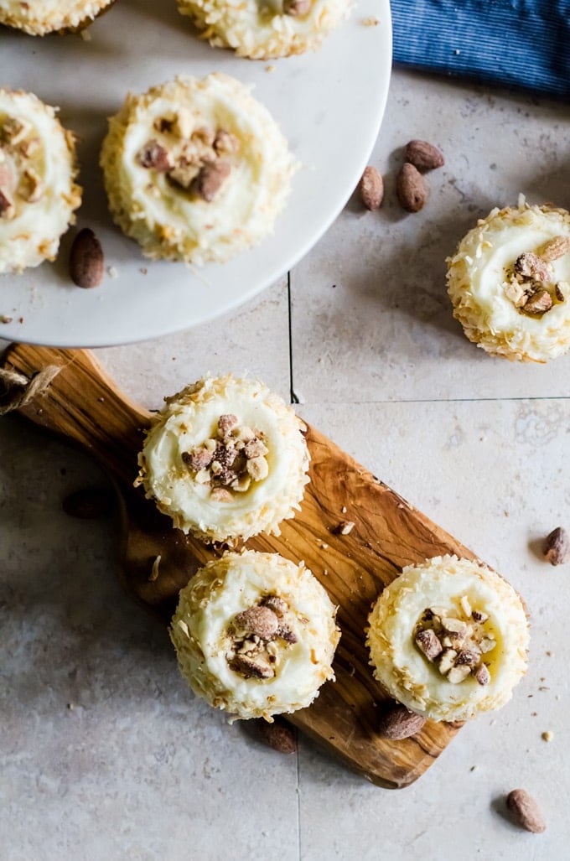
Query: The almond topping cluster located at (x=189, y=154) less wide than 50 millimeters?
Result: Yes
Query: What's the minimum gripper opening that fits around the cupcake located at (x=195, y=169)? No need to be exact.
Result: 70 millimeters
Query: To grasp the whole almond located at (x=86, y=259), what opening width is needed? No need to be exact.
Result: 13 millimeters
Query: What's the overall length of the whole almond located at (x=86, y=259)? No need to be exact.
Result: 23 millimeters
